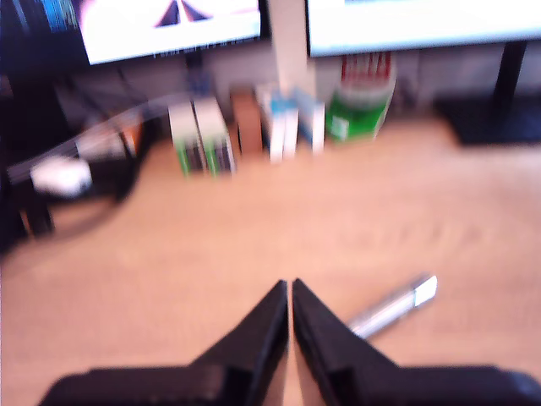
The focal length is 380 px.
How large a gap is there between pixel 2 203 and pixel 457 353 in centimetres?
47.7

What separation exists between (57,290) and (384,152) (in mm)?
389

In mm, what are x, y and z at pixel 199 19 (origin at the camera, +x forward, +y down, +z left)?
(462, -231, 96)

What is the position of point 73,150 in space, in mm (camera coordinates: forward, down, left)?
(501, -78, 268)

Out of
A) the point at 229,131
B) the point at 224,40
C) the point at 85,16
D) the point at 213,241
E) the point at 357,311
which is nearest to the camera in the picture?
the point at 357,311

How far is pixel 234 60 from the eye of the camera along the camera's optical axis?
1.864 feet

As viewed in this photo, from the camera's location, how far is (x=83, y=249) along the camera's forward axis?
0.377m

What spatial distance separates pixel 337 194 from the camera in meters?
0.418

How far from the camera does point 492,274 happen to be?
297mm

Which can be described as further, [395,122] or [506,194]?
[395,122]

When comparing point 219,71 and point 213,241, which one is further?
point 219,71

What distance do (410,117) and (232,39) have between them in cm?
28.0

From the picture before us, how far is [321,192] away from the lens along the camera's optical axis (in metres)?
0.425

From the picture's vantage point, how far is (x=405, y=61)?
0.570 m

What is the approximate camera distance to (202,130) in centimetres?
47.9

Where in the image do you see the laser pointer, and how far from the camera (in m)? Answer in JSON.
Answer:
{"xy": [394, 306], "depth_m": 0.274}

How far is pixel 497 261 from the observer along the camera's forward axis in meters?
0.308

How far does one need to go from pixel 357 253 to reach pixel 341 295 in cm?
5.2
